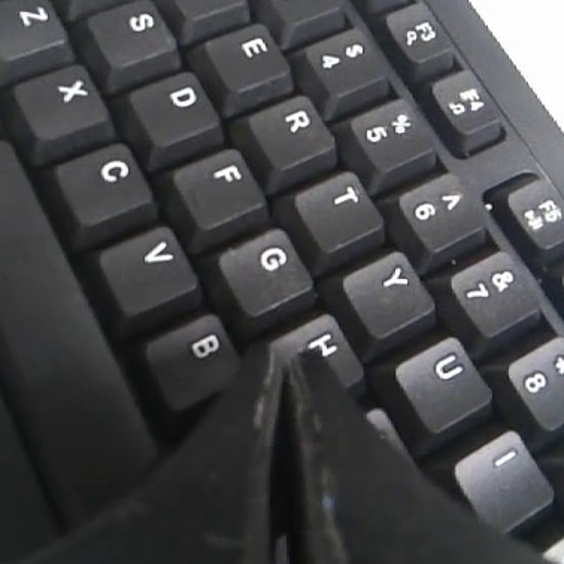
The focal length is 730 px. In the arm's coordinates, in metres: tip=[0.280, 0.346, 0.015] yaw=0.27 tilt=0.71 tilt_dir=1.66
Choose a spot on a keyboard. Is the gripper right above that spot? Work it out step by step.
Keyboard: pixel (315, 164)
Where the gripper would land: (275, 446)
Offset right in the picture ~ 0.008 m
Offset up in the picture ~ 0.056 m
Picture right, in the arm's axes = (cos(yaw), sin(yaw)) = (cos(0.27), sin(0.27)) = (0.964, 0.267)
Picture up, in the arm's axes = (-sin(yaw), cos(yaw)) = (-0.267, 0.964)
Move = offset right * picture right + offset up * picture up = 0.008 * (0.964, 0.267) + 0.056 * (-0.267, 0.964) = (-0.007, 0.056) m
New position = tip + move = (0.280, 0.346) + (-0.007, 0.056) = (0.273, 0.402) m
Length of the move = sqrt((-0.007)**2 + 0.056**2) = 0.056 m
Lined up (within 0.02 m)? 0.056 >= 0.02, so no
